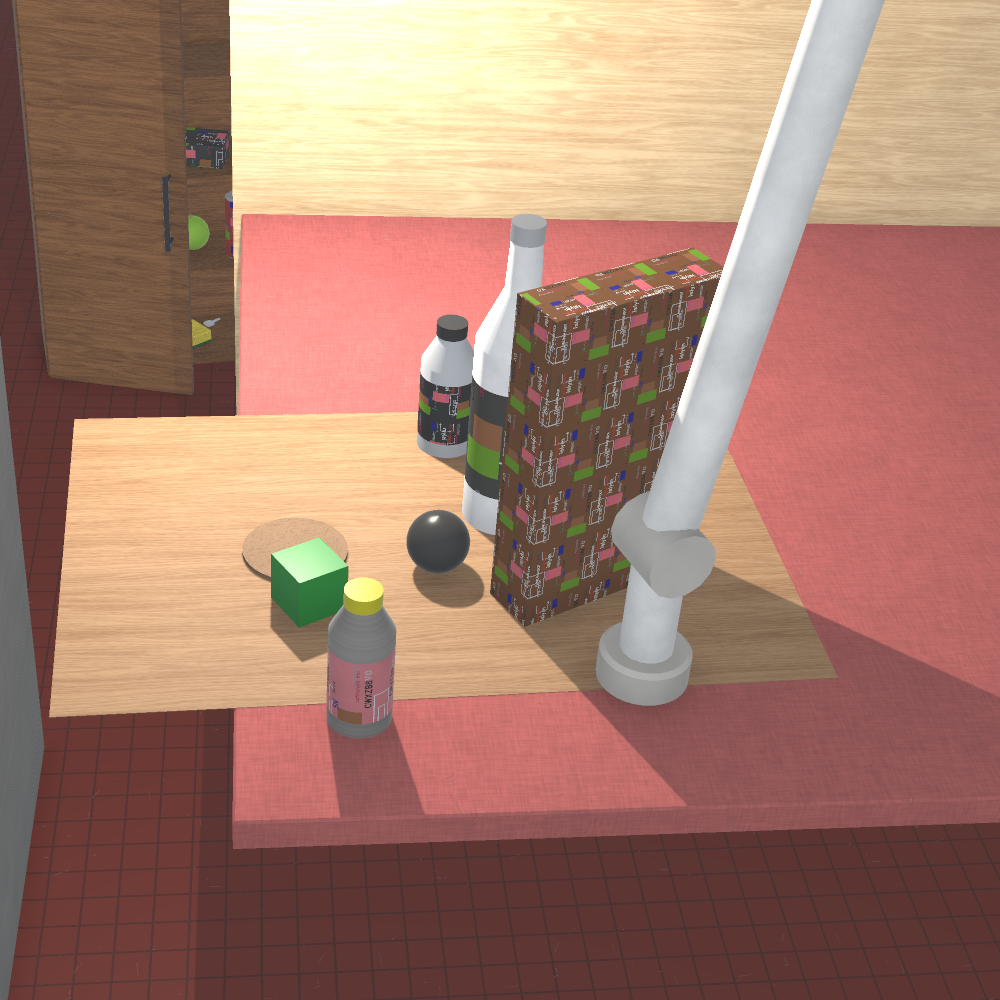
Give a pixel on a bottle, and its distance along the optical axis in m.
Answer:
(445, 390), 1.618 m

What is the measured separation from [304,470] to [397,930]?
932 millimetres

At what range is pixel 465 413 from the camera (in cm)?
164.0

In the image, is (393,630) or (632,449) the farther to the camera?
(632,449)

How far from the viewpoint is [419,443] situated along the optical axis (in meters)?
1.671

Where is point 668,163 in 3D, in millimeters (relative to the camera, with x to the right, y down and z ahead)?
(210, -419, 2102)

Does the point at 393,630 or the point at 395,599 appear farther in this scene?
the point at 395,599

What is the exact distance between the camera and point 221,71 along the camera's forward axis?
3.191 meters

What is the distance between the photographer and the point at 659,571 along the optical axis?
1301 mm

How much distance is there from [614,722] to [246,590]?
0.345m

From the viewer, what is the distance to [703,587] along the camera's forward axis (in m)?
1.521

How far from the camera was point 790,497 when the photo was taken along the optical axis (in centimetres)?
165.2

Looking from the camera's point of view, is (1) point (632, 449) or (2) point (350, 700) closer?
(2) point (350, 700)

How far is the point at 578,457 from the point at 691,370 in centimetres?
16.1

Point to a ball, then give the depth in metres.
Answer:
[438, 541], 1.472 metres

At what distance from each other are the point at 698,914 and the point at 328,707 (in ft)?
3.971

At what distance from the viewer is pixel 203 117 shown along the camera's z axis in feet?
11.116

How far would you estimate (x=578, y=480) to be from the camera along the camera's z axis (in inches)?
54.91

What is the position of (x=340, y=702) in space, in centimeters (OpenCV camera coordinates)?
(-12.4, 15.7, 131.0)
